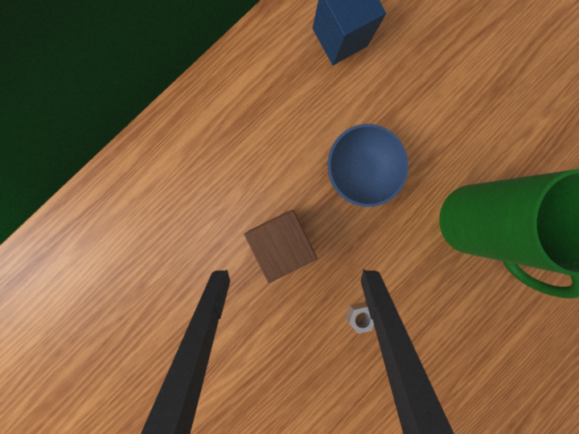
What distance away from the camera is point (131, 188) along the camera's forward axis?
246 mm

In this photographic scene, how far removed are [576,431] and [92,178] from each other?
0.62m

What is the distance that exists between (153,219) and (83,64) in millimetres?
472

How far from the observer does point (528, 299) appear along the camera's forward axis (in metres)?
0.28

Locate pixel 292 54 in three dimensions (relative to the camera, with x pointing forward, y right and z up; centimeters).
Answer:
(25.6, 0.3, 17.3)

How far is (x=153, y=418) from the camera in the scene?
6.6 cm

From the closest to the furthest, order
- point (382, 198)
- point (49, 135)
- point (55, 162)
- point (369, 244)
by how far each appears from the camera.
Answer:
point (382, 198) → point (369, 244) → point (49, 135) → point (55, 162)

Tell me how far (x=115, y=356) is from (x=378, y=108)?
15.03 inches

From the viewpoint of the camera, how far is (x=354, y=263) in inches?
10.39

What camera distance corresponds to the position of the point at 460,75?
26.9cm

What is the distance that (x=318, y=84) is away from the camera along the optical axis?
258 mm

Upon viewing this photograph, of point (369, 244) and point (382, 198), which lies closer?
point (382, 198)

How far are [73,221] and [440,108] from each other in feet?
1.33

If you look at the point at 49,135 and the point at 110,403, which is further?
the point at 49,135

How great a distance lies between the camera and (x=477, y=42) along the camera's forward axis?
27.0 cm

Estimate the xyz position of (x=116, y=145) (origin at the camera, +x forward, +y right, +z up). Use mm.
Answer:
(245, -176, 73)

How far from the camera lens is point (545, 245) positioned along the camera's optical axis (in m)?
0.23
